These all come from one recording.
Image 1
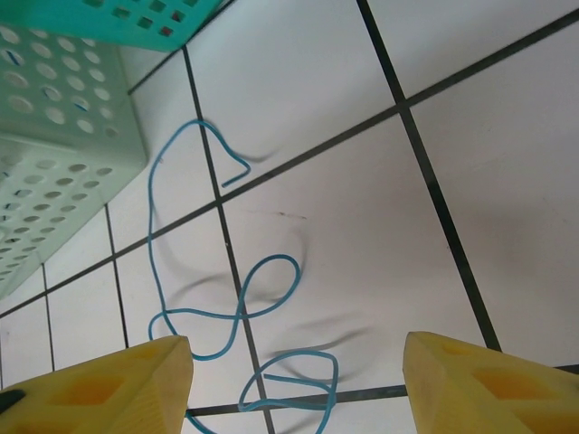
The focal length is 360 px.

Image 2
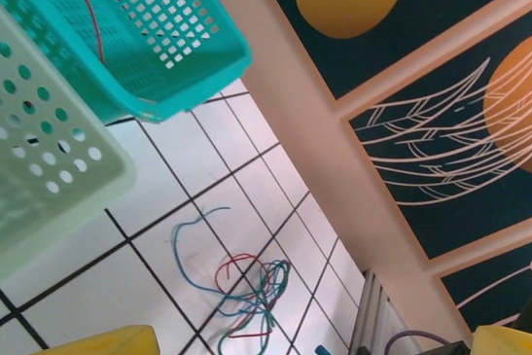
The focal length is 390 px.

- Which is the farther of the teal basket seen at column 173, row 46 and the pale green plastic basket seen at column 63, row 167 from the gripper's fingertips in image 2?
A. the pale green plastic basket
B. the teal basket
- B. the teal basket
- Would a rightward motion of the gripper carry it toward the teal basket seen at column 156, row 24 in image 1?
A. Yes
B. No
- B. No
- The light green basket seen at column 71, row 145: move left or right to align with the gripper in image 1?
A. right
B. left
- A. right
